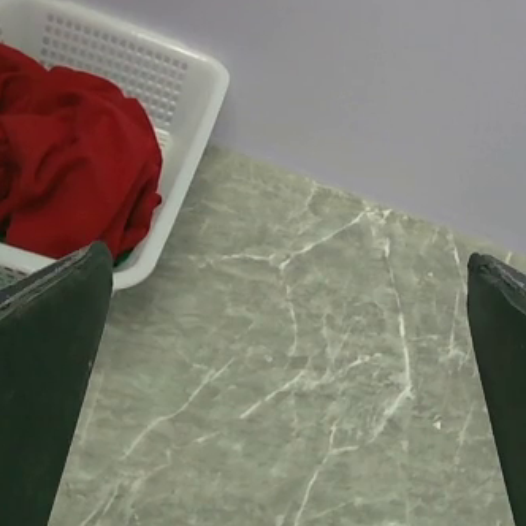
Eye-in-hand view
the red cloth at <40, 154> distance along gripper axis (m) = 0.25
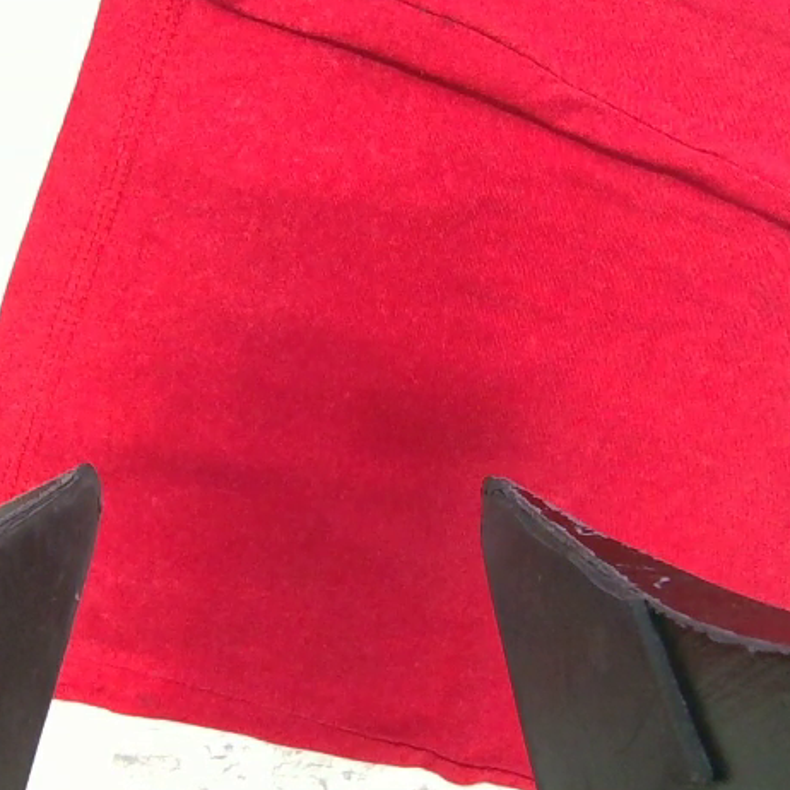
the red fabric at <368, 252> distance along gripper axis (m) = 0.11
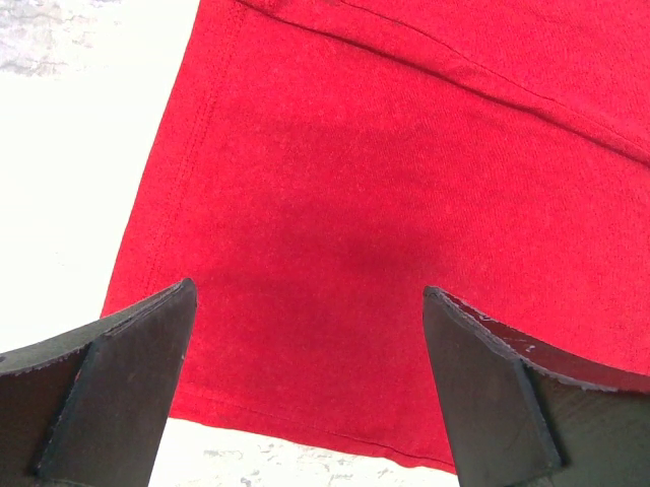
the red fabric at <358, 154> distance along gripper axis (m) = 0.12
